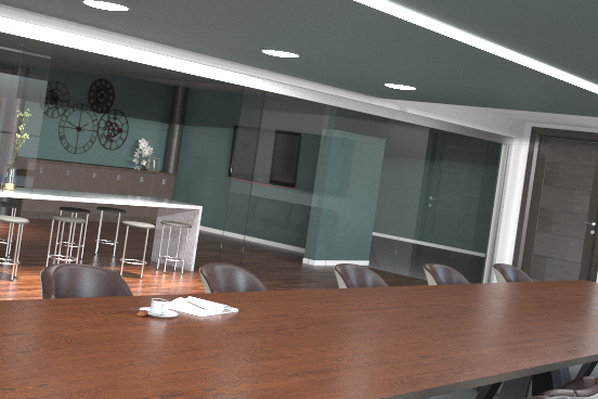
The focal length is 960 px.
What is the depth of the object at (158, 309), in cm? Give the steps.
Opposite edges: (140, 307), (178, 314)
Physical span ≈ 14.3 cm
Apparent span = sqrt((178 - 140)^2 + (314 - 307)^2) = 39 px
Distance from the camera = focal length * physical span / apparent span = 960 * 14.3 / 39 = 352.0 cm
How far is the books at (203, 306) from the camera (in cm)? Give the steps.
Opposite edges: (173, 299), (236, 313)
Physical span ≈ 25.5 cm
Apparent span = sqrt((236 - 173)^2 + (313 - 299)^2) = 65 px
Distance from the camera = focal length * physical span / apparent span = 960 * 25.5 / 65 = 376.6 cm
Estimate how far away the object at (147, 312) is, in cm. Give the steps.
Opposite edges: (133, 310), (169, 310)
Physical span ≈ 13.4 cm
Apparent span = 169 - 133 = 36 px
Distance from the camera = focal length * physical span / apparent span = 960 * 13.4 / 36 = 357.3 cm
